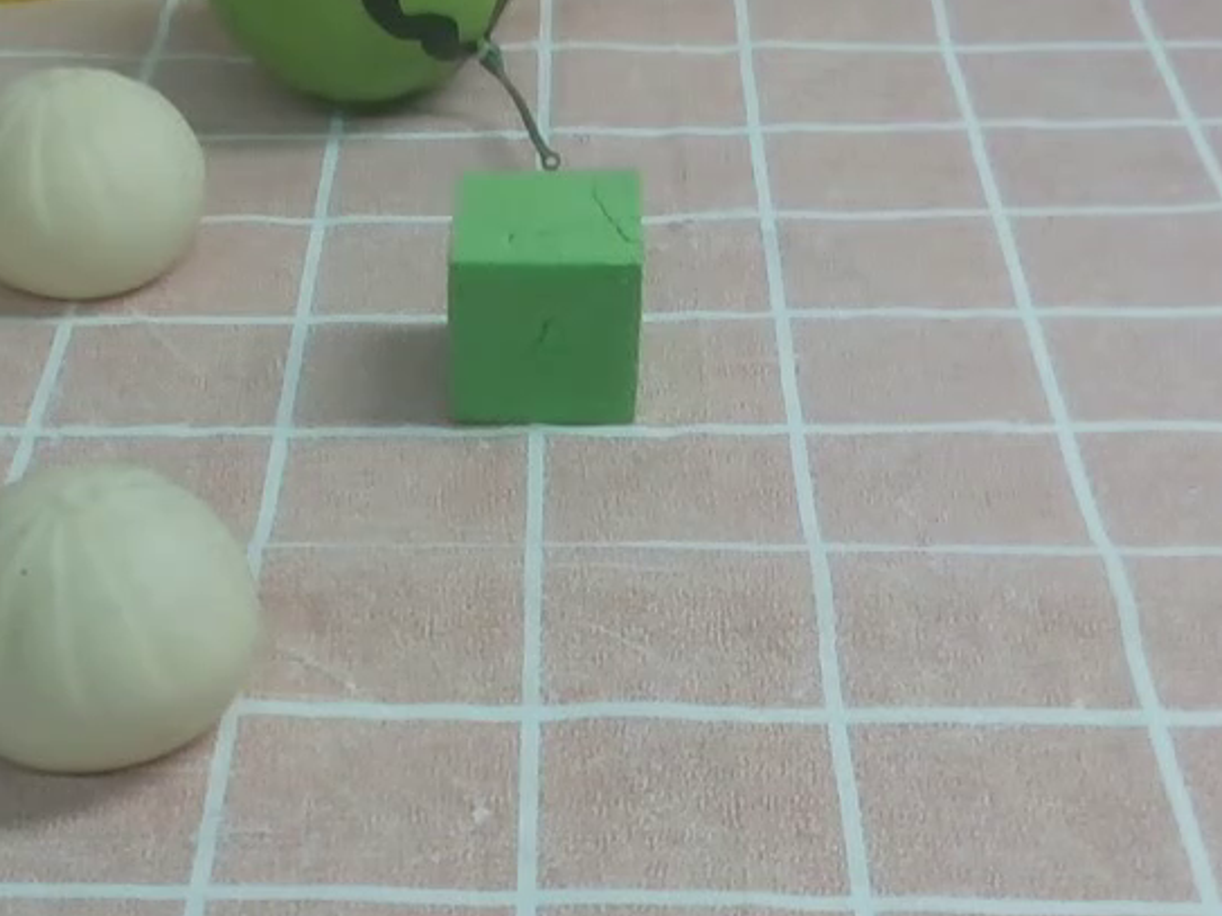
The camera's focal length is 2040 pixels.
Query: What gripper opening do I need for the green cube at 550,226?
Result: ~3.6 cm
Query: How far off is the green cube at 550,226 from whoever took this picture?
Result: ~38.5 cm
